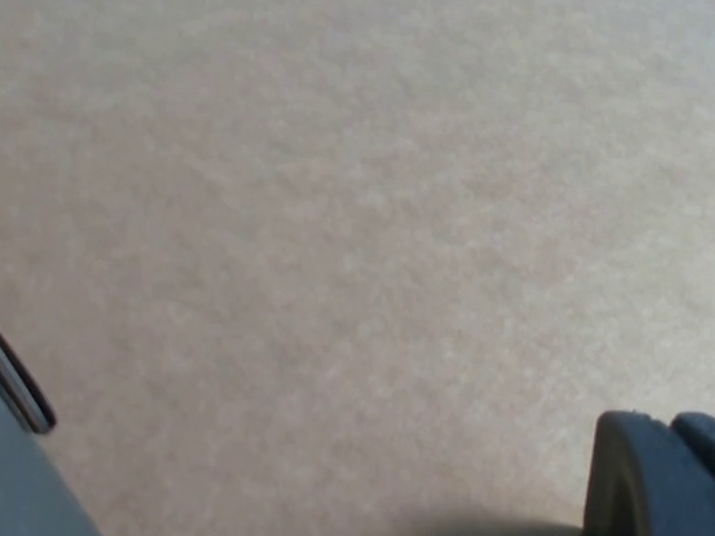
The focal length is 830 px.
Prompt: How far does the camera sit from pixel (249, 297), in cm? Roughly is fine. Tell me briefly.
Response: Along the camera's viewing axis, pixel (249, 297) is 16 cm out.

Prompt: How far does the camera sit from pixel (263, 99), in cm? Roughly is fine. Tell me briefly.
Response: Along the camera's viewing axis, pixel (263, 99) is 20 cm out.

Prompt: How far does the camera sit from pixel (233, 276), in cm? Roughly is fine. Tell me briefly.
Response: Along the camera's viewing axis, pixel (233, 276) is 16 cm out.

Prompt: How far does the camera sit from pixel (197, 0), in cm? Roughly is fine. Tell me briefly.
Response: Along the camera's viewing axis, pixel (197, 0) is 22 cm out.

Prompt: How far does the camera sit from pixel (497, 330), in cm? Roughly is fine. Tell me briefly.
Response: Along the camera's viewing axis, pixel (497, 330) is 17 cm out.

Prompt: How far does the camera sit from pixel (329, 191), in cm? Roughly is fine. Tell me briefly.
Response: Along the camera's viewing axis, pixel (329, 191) is 18 cm out.

